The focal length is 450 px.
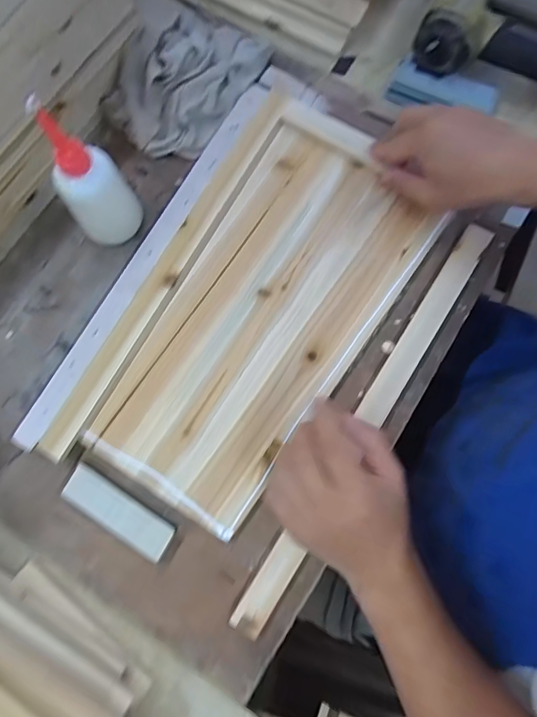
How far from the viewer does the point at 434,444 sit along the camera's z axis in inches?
18.16

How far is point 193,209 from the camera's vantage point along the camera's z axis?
479 millimetres

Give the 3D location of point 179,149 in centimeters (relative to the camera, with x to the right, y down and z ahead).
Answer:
(-9.9, -23.3, 50.0)

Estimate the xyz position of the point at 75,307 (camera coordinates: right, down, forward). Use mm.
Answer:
(-201, -53, 469)

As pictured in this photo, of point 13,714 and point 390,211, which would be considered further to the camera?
point 390,211

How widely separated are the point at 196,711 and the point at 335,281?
16.35 inches

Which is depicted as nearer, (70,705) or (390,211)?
(70,705)

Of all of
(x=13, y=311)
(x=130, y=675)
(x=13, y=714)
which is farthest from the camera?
(x=13, y=311)

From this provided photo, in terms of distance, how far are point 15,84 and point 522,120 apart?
548mm

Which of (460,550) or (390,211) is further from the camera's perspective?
(390,211)

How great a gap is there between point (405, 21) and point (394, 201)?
0.26 meters

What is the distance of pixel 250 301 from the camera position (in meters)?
0.47

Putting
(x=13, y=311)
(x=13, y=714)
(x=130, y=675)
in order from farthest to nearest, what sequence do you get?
(x=13, y=311), (x=130, y=675), (x=13, y=714)

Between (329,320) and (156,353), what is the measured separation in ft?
0.58

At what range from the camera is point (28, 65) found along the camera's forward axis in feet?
1.36

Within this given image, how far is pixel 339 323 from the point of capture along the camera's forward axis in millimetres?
454

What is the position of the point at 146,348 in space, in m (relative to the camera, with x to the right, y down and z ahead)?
(-0.124, -0.010, 0.460)

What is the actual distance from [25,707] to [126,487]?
0.560ft

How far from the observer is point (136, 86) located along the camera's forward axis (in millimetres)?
481

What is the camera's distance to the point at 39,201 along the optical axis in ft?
1.70

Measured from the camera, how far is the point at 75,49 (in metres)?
0.44

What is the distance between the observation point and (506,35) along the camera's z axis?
48.3cm

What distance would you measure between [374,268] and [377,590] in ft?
0.96
